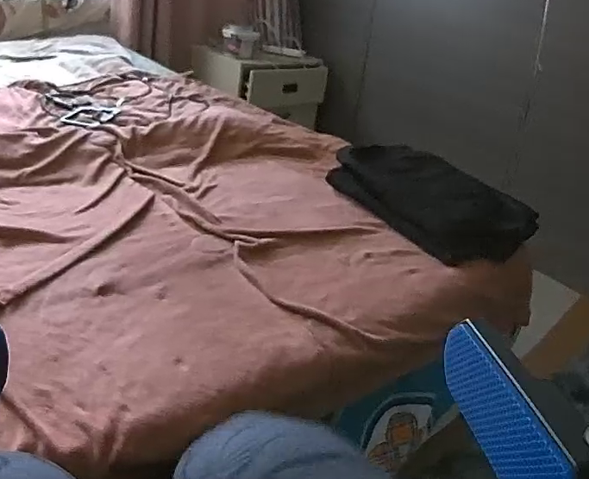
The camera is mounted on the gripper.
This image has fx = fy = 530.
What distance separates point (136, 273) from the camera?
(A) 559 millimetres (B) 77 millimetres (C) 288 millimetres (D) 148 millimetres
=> A
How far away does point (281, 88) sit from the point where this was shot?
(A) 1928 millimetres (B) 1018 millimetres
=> A
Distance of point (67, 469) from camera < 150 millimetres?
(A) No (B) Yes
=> A
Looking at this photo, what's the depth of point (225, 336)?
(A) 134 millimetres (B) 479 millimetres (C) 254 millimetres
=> B
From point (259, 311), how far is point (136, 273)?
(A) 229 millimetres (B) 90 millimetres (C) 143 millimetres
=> C
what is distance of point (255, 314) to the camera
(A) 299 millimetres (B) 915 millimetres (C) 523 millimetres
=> C
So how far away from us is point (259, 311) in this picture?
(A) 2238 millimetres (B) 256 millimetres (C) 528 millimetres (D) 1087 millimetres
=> C
